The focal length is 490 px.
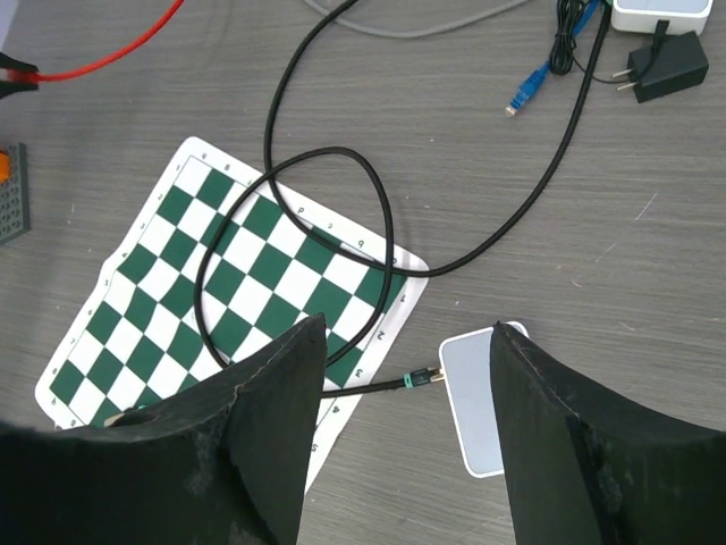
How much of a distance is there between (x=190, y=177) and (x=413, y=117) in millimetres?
257

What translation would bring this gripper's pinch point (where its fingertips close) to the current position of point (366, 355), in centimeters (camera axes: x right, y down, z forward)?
(-0.8, 5.5, 27.5)

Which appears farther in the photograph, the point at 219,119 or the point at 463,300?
the point at 219,119

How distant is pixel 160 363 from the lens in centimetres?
51.2

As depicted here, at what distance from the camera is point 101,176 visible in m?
0.613

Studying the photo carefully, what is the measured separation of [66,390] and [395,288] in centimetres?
38.3

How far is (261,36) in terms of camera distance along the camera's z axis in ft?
1.844

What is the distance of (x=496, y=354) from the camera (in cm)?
12.9

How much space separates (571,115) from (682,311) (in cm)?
18.3

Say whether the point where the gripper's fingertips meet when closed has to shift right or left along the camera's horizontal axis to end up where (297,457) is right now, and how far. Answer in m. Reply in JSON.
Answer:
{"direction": "left", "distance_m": 0.027}

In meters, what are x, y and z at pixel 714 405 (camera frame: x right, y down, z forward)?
(0.243, 0.092, 0.314)

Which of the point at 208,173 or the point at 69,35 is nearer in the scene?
the point at 208,173

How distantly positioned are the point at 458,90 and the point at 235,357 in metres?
0.325

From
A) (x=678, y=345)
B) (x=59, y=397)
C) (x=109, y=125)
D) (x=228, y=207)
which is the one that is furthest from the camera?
(x=109, y=125)

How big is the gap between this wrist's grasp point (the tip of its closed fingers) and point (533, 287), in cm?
26.4

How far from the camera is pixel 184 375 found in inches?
19.55

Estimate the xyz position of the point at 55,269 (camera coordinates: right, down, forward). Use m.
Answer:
(-0.357, -0.003, 0.607)

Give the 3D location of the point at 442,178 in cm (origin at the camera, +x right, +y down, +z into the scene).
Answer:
(7.2, -8.4, 43.4)

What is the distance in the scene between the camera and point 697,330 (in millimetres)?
328

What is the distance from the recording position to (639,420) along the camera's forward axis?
0.228 ft

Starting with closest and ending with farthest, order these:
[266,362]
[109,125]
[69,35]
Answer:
[266,362]
[109,125]
[69,35]

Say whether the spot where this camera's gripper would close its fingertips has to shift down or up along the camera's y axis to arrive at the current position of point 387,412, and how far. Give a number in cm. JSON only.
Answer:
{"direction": "down", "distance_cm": 9.9}

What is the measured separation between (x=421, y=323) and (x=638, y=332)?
16.8cm

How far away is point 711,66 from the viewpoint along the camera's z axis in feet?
1.187

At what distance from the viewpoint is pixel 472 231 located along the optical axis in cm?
41.2

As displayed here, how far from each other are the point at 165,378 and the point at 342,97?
331mm

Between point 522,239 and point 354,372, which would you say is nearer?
point 522,239
